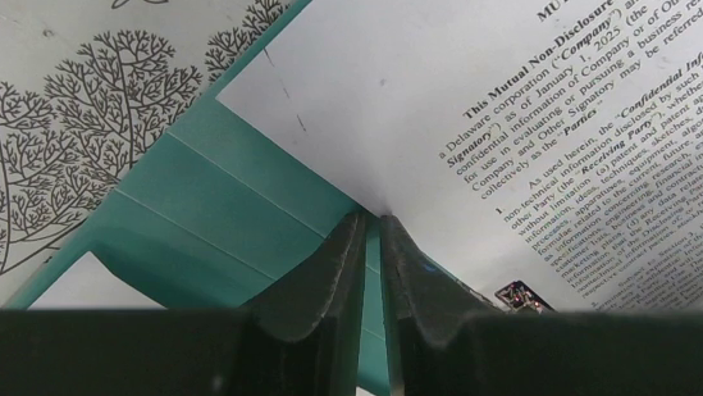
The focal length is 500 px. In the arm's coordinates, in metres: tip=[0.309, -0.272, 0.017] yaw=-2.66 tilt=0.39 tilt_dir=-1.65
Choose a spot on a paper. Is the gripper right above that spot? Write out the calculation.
Paper: pixel (546, 74)
Where the gripper would land: (370, 223)
Error right in the picture ≈ 0.046 m
Error up in the picture ≈ 0.045 m
Picture right, in the arm's axes = (cos(yaw), sin(yaw)) = (cos(-2.66), sin(-2.66)) = (-0.886, -0.463)
Picture up, in the arm's axes = (-sin(yaw), cos(yaw)) = (0.463, -0.886)
Move = error right × picture right + error up × picture up = 0.046 × (-0.886, -0.463) + 0.045 × (0.463, -0.886) = (-0.020, -0.061) m
New position = tip + move = (0.309, -0.272) + (-0.020, -0.061) = (0.289, -0.333) m
Distance to move = √((-0.020)² + (-0.061)²) = 0.064 m
Lined up (within 0.02 m)? 0.064 ≥ 0.02, so no
